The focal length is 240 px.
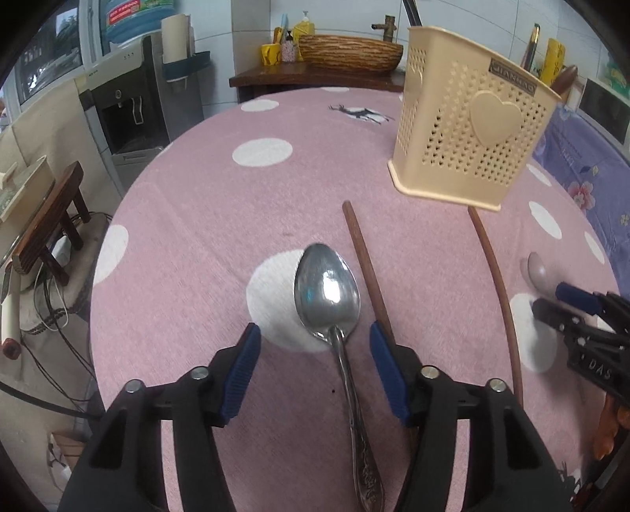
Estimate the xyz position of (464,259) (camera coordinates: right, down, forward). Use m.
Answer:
(0.118, -0.004, 0.166)

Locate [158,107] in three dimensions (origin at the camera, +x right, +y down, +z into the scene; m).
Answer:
(-0.495, -0.494, 0.522)

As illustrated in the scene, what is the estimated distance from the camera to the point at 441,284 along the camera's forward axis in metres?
0.152

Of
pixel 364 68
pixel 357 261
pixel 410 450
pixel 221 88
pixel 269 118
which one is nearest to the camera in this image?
pixel 410 450

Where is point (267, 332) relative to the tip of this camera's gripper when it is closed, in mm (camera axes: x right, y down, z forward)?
(-27, 4, 1)

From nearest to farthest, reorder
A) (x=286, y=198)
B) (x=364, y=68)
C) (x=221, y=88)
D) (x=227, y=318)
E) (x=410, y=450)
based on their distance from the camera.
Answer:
(x=410, y=450) → (x=227, y=318) → (x=286, y=198) → (x=364, y=68) → (x=221, y=88)

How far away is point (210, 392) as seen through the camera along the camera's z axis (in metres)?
0.065

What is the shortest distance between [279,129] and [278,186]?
5.42 inches

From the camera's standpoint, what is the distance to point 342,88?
444 millimetres

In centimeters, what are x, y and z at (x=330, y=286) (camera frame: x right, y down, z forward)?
(0.8, 1.2, 12.6)

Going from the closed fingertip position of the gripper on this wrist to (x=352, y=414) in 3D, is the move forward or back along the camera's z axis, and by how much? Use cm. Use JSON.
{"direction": "back", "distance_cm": 2.5}

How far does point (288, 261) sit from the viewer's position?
16.0cm

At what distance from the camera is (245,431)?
0.322 feet

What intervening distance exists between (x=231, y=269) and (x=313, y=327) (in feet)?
0.228

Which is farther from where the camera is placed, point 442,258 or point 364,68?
point 364,68

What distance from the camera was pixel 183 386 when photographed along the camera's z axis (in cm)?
6.2

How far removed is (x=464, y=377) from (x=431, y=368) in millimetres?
71

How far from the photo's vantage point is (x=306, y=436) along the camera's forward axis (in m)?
0.098

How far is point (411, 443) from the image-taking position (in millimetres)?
94

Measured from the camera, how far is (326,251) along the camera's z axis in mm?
137

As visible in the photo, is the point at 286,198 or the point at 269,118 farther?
the point at 269,118

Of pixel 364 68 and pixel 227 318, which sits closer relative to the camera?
pixel 227 318

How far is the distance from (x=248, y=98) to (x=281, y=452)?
0.979m

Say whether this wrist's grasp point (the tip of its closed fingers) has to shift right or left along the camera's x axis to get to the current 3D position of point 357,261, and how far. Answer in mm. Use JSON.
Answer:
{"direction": "right", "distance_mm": 29}

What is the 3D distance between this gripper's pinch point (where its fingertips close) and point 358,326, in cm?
2.5

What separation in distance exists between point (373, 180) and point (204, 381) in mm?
214

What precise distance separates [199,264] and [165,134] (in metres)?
0.760
